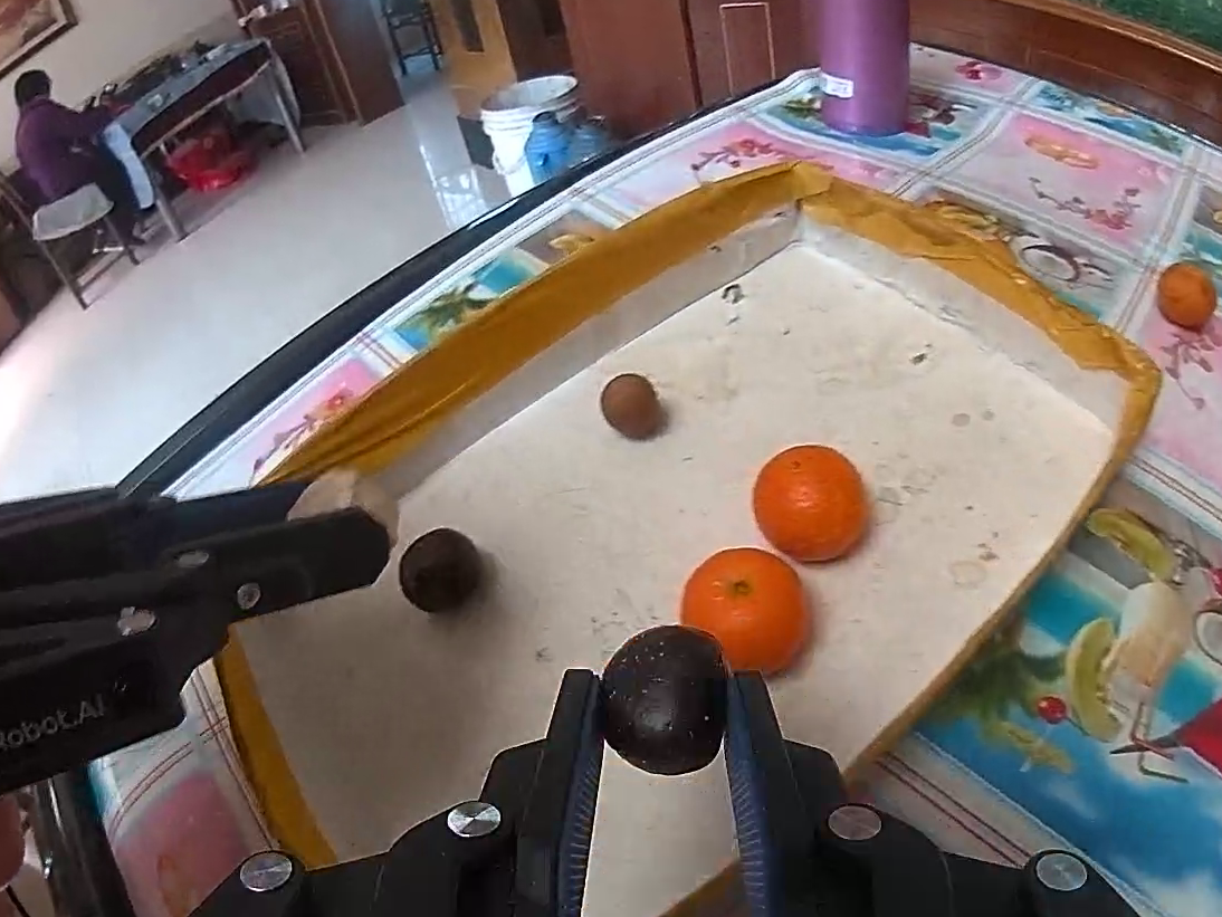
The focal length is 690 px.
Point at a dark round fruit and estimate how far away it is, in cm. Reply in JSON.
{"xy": [665, 699], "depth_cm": 11.3}
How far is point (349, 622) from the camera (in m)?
0.218
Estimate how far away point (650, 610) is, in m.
0.207
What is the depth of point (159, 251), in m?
2.621
